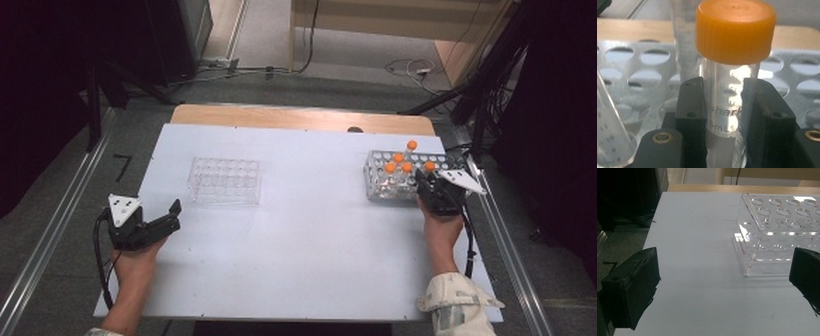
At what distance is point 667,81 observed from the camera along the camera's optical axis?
0.442 feet

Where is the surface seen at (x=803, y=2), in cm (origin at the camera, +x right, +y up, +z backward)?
(80.0, 68.0, -217.4)

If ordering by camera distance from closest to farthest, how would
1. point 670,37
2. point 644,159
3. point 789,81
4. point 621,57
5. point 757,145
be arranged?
point 644,159, point 757,145, point 789,81, point 621,57, point 670,37

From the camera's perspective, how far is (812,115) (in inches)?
4.31

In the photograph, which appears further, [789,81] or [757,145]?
[789,81]

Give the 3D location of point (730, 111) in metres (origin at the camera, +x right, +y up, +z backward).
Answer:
(0.007, -0.009, -0.077)

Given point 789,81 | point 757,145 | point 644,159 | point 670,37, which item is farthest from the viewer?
point 670,37

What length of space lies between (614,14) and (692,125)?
211.8 centimetres

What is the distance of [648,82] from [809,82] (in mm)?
86

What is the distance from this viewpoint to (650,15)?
6.491ft

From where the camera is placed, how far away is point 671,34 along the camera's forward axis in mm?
376

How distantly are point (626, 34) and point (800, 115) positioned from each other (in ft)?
1.061

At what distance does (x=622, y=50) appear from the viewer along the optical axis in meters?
0.169

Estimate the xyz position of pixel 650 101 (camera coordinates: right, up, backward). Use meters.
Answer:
(-0.027, -0.008, -0.118)

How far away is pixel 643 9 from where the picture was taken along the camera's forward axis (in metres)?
2.065

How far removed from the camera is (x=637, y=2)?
2.173 metres

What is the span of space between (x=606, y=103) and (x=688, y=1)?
0.069 m

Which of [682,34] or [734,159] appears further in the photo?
[682,34]

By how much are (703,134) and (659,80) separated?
0.066m

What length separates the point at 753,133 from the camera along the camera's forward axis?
0.086 metres

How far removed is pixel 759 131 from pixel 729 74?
2.4 centimetres

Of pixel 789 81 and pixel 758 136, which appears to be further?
pixel 789 81

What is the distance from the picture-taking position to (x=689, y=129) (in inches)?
3.03
